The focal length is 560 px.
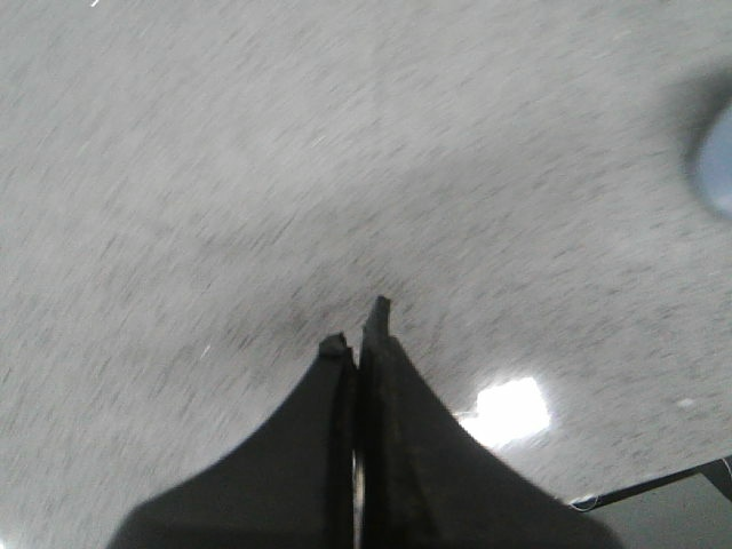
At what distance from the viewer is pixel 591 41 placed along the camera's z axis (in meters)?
0.325

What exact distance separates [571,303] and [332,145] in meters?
0.159

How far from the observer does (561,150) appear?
315 millimetres

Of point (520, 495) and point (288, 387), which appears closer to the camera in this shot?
point (520, 495)

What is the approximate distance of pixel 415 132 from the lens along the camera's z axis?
32.3 centimetres

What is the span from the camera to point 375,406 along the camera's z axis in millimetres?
97

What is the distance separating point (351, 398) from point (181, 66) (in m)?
0.292

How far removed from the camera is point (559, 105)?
320 millimetres

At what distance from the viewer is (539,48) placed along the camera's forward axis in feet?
1.071

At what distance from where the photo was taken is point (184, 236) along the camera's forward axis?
32.1 centimetres

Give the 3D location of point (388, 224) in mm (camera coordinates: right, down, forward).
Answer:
(12, -14, 314)

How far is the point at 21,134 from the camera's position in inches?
13.33

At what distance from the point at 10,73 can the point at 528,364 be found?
351mm

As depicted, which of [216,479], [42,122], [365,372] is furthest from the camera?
[42,122]

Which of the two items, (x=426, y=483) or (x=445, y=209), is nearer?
(x=426, y=483)

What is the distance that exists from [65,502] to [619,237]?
328 millimetres

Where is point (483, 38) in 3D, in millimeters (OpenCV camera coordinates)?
(68, -123, 330)

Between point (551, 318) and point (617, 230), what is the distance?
60 millimetres

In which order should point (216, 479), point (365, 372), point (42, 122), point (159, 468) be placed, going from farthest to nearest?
point (42, 122), point (159, 468), point (365, 372), point (216, 479)

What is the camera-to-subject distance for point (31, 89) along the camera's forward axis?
13.52 inches

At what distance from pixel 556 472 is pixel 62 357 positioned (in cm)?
27.2

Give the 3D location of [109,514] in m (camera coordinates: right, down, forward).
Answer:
(-0.136, 0.139, 0.297)

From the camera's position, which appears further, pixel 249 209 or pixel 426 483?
pixel 249 209
